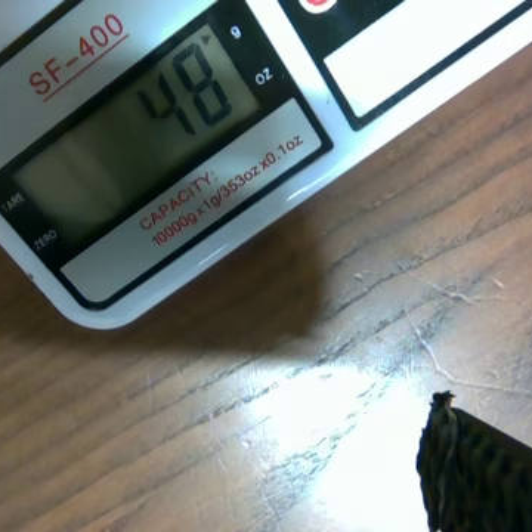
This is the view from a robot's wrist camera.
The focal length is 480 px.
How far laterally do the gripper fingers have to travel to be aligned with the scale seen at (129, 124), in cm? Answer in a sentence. The lateral offset of the scale seen at (129, 124) from the gripper fingertips is 1.4 cm to the left.
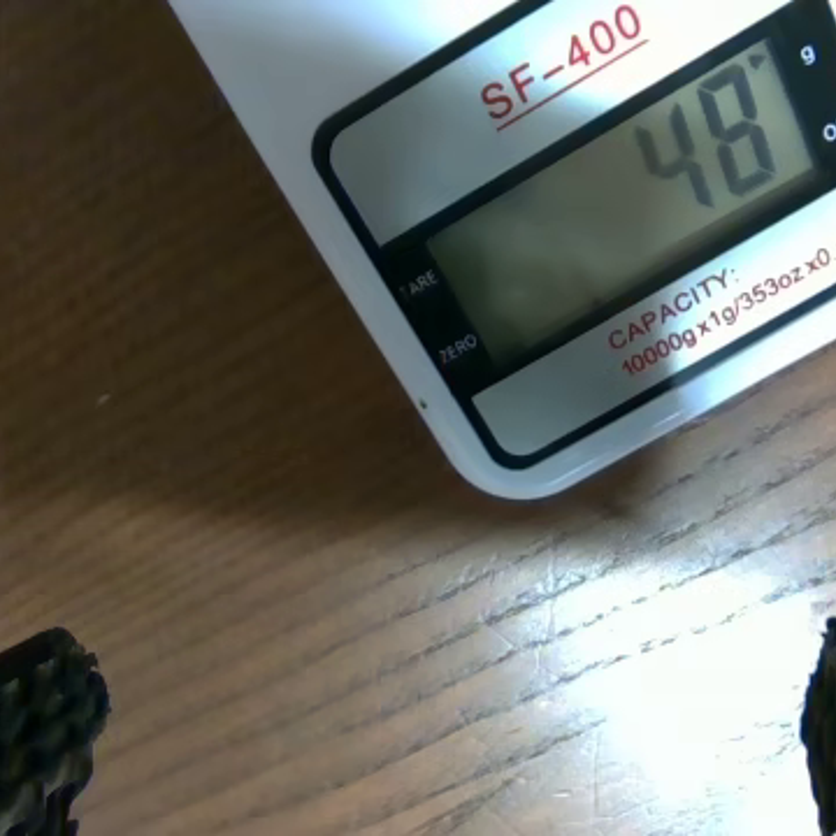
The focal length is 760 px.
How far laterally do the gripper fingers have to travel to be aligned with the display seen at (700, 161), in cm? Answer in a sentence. The lateral offset of the display seen at (700, 161) from the gripper fingertips is 3.4 cm to the right.
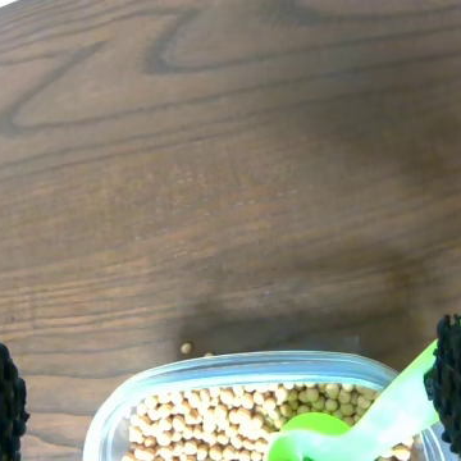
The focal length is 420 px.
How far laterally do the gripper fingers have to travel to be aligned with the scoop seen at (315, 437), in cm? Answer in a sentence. The lateral offset of the scoop seen at (315, 437) from the gripper fingertips is 4.3 cm to the right.
